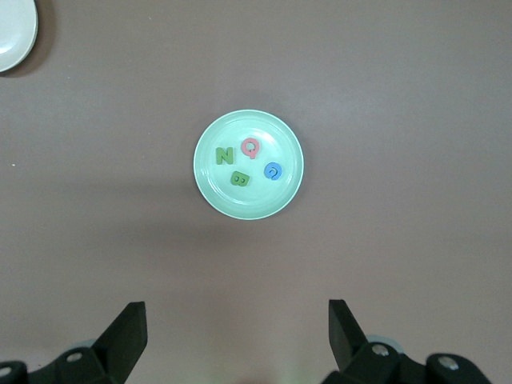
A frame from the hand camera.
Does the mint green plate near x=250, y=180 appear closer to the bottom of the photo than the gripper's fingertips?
no
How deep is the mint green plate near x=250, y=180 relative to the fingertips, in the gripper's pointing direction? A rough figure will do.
about 17 in
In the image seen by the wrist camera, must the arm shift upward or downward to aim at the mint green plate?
up
